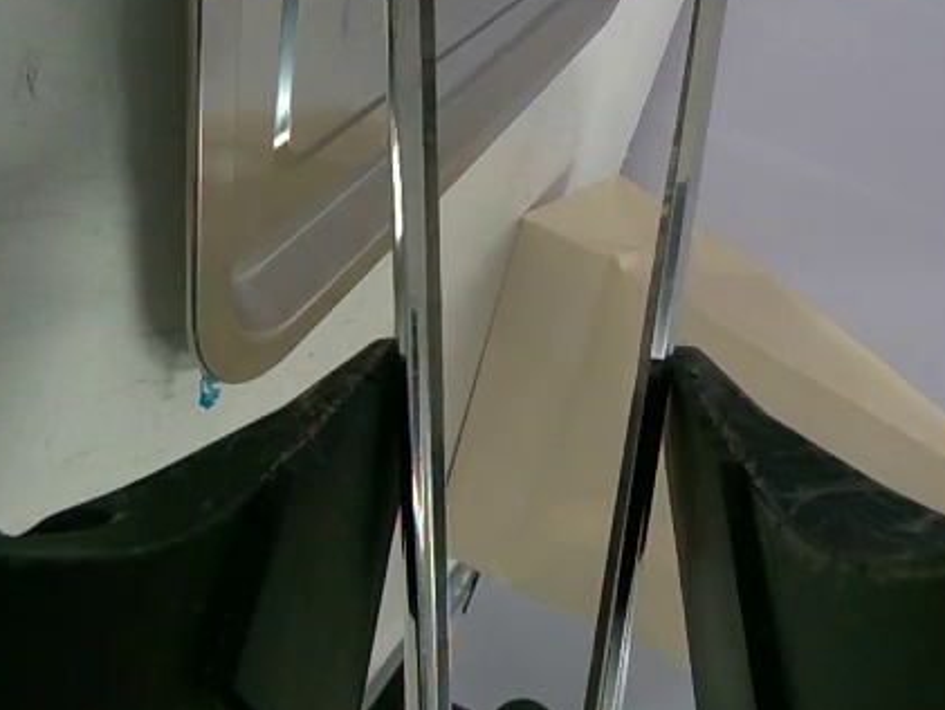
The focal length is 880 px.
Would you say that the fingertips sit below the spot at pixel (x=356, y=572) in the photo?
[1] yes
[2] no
[2]

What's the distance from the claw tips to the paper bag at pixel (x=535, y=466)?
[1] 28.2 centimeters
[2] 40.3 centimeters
[2]

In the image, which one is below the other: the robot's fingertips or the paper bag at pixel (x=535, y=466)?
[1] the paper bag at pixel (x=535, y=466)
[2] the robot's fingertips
[1]

